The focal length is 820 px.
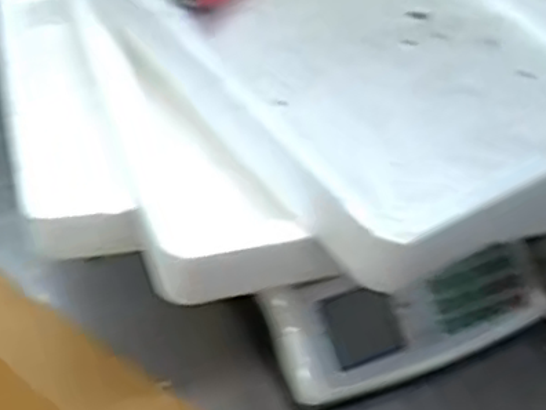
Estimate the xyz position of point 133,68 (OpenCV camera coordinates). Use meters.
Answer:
(-0.097, -0.094, 0.565)

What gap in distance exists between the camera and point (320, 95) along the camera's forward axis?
0.542 m

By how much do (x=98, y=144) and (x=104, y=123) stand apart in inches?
0.64

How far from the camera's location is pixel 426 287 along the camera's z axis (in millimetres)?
629

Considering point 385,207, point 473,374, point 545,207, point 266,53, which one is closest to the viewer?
point 385,207

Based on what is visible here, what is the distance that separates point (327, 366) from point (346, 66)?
21.2cm

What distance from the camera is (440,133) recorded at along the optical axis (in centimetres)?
51.7

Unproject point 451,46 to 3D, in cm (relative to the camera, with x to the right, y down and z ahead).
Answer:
(12.7, -11.3, 59.7)

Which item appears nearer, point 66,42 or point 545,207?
point 545,207

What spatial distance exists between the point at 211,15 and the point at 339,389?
282 mm

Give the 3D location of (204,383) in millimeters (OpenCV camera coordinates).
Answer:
(-53, 138, 627)

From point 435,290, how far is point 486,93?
15.9 cm

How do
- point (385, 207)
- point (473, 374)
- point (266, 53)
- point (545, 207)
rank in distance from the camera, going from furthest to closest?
point (473, 374) → point (266, 53) → point (545, 207) → point (385, 207)

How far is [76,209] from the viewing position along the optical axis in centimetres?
52.3

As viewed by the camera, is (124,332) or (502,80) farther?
(124,332)

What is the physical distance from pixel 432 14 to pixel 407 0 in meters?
0.025

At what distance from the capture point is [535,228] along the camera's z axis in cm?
51.5

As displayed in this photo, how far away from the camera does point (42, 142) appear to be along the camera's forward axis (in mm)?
550

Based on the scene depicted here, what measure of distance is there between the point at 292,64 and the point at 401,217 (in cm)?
17.8

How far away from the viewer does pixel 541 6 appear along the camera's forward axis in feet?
1.949

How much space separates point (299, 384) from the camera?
589 mm

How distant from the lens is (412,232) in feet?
1.335

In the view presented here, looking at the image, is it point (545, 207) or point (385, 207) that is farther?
point (545, 207)
